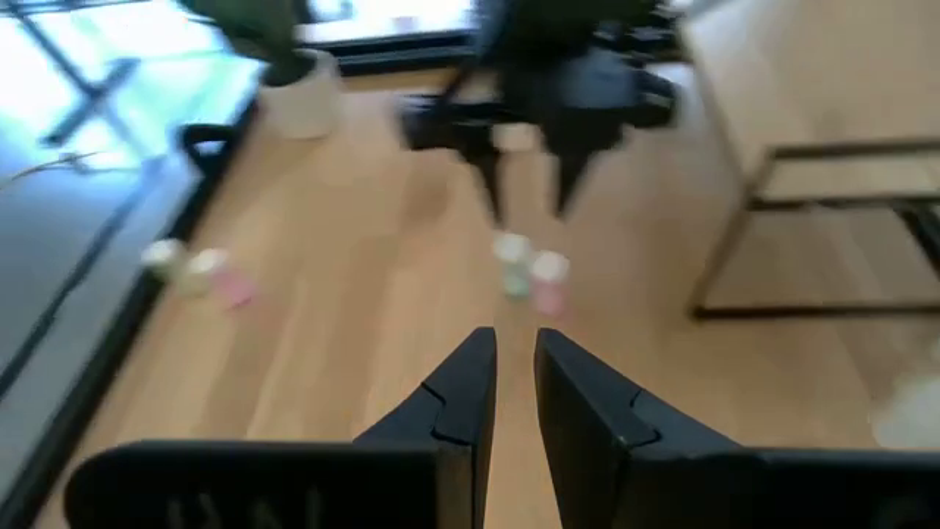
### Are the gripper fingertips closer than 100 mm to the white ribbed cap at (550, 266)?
no

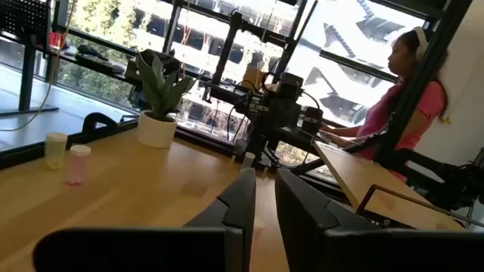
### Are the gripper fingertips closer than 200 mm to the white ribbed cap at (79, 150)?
no

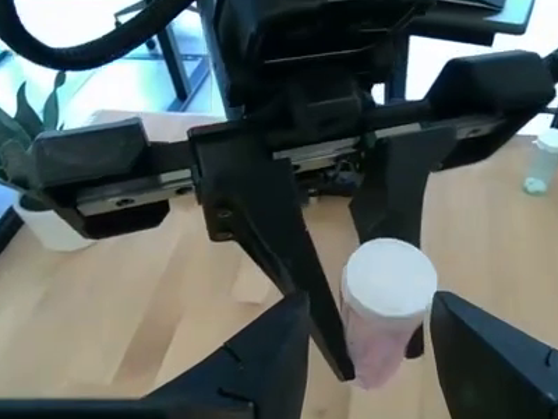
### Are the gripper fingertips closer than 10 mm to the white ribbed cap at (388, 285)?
no

